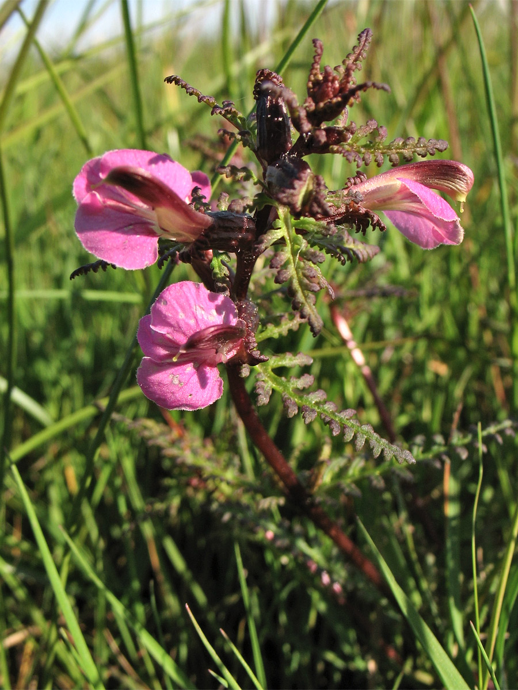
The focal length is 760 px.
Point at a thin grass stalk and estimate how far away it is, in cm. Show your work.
Location: (110, 406)
Endpoints: (69, 522), (168, 263)
Size in the image = √((168 - 69)² + (522 - 263)²) = 277 px
Real size ≈ 4.8 cm
Distance from the camera = focal length · real size / size in the image = 760 · 4.8 / 277 = 13.2 cm
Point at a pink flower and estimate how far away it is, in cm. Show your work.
Location: (135, 204)
Endpoints: (76, 214), (210, 192)
Size in the image = √((210 - 76)² + (214 - 192)²) = 136 px
Real size ≈ 1.9 cm
Distance from the camera = focal length · real size / size in the image = 760 · 1.9 / 136 = 10.6 cm
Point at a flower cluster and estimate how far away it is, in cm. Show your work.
Location: (289, 187)
Endpoints: (139, 325), (435, 140)
Size in the image = √((435 - 139)² + (325 - 140)²) = 349 px
Real size ≈ 5.0 cm
Distance from the camera = focal length · real size / size in the image = 760 · 5.0 / 349 = 10.9 cm
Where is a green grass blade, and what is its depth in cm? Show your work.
Location: (496, 154)
Endpoints: (469, 6), (513, 291)
Size in the image = √((513 - 469)² + (291 - 6)²) = 288 px
Real size ≈ 5.8 cm
Distance from the camera = focal length · real size / size in the image = 760 · 5.8 / 288 = 15.3 cm
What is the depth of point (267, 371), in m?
0.115
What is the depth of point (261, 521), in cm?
14.1
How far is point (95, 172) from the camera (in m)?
0.107
